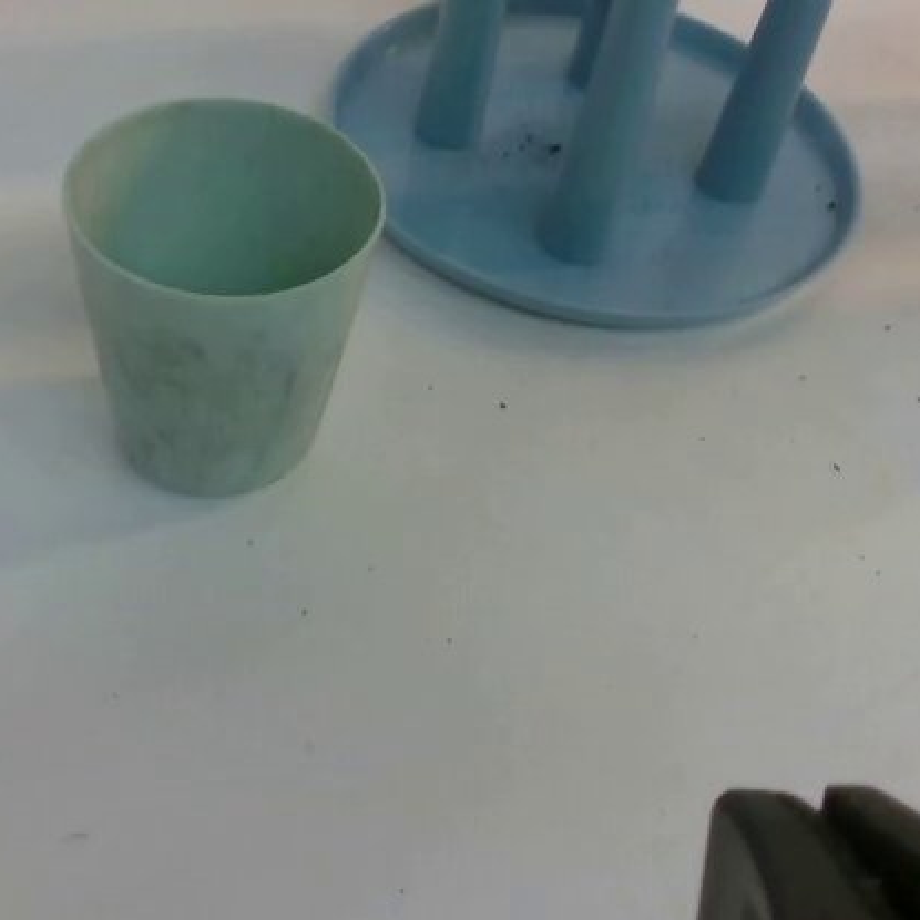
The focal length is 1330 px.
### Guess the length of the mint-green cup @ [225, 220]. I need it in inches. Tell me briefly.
At full length, the mint-green cup @ [225, 220] measures close to 4.1 inches.

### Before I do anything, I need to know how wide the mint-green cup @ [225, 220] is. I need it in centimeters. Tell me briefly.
The mint-green cup @ [225, 220] is roughly 7.2 centimeters across.

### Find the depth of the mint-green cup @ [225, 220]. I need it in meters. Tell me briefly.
The mint-green cup @ [225, 220] has a depth from the camera of 0.379 meters.

